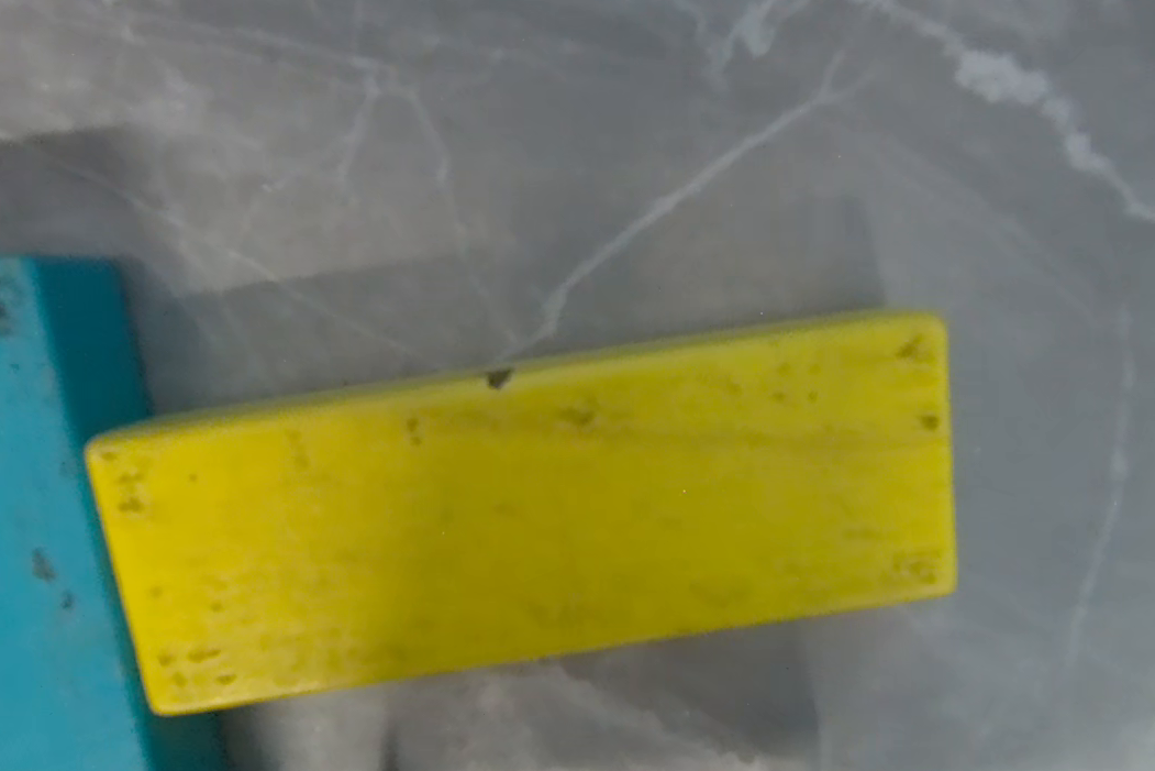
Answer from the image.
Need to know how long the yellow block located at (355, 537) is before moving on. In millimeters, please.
90
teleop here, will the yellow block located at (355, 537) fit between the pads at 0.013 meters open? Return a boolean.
false
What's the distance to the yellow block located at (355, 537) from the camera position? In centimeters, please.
7.9
